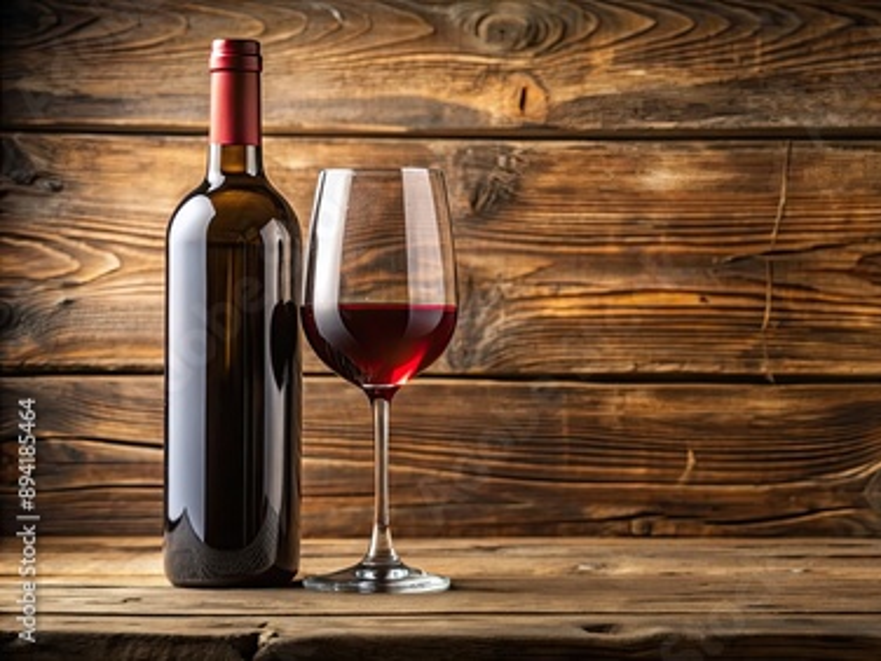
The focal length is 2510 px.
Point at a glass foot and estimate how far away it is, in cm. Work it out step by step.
Location: (378, 580)
Edge pixels: (305, 580), (451, 582)
Span in the image = √((451 - 305)² + (582 - 580)²) = 146 px
Real span ≈ 8.0 cm
Distance from the camera = focal length × real span / span in the image = 2510 × 8.0 / 146 = 137.5 cm
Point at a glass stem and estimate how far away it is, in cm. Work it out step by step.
Location: (383, 486)
Edge pixels: (380, 563), (383, 397)
Span in the image = √((383 - 380)² + (563 - 397)²) = 166 px
Real span ≈ 9.3 cm
Distance from the camera = focal length × real span / span in the image = 2510 × 9.3 / 166 = 140.6 cm
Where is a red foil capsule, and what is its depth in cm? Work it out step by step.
Location: (235, 92)
Edge pixels: (235, 41), (235, 144)
Span in the image = 144 - 41 = 103 px
Real span ≈ 5.7 cm
Distance from the camera = focal length × real span / span in the image = 2510 × 5.7 / 103 = 138.9 cm
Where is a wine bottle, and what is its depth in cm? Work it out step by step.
Location: (230, 355)
Edge pixels: (230, 584), (235, 41)
Span in the image = √((235 - 230)² + (584 - 41)²) = 543 px
Real span ≈ 30.0 cm
Distance from the camera = focal length × real span / span in the image = 2510 × 30.0 / 543 = 138.7 cm
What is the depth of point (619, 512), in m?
1.643
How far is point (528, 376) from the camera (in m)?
1.635
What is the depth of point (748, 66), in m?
1.631
